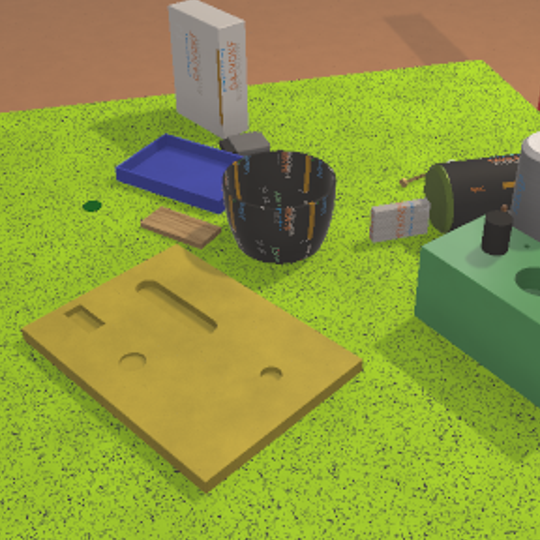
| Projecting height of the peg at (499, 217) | 2.8cm |
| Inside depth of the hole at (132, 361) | 0.3cm |
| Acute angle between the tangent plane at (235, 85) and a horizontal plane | 90° |
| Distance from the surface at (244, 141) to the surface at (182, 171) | 8.1cm |
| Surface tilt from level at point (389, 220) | 89° |
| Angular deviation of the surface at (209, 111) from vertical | 0° |
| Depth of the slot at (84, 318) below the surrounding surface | 0.6cm |
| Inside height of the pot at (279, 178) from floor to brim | 5.8cm |
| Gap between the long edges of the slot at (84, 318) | 1.6cm |
